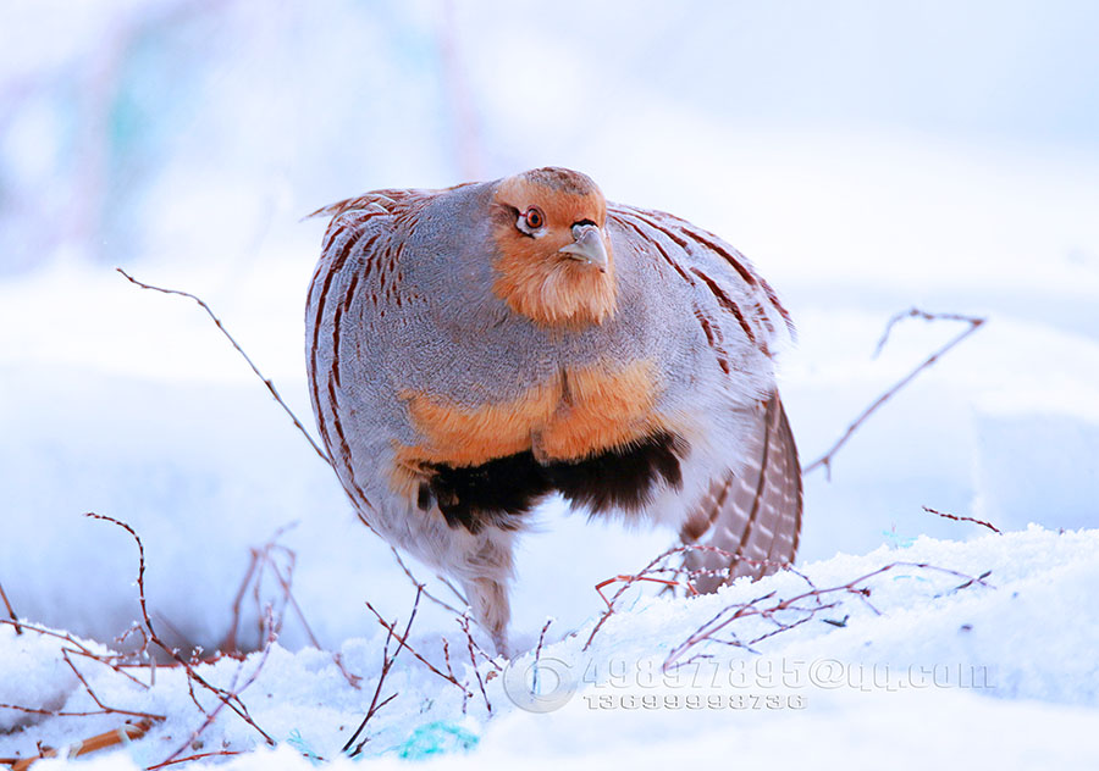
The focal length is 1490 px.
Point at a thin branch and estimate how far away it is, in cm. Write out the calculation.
Location: (286, 409)
Opposite edges: (120, 267), (457, 614)
Size in pixels = √((457 - 120)² + (614 - 267)²) = 484 px
Physical size ≈ 17.4 cm
Depth = focal length · physical size / size in pixels = 1490 · 17.4 / 484 = 53.6 cm
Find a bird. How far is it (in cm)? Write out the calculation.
Location: (547, 376)
Opposite edges: (309, 303), (796, 456)
Size in pixels = √((796 - 309)² + (456 - 303)²) = 510 px
Physical size ≈ 16.8 cm
Depth = focal length · physical size / size in pixels = 1490 · 16.8 / 510 = 49.1 cm
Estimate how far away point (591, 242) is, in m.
0.44
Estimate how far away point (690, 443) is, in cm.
50.9
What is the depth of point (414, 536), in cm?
51.6
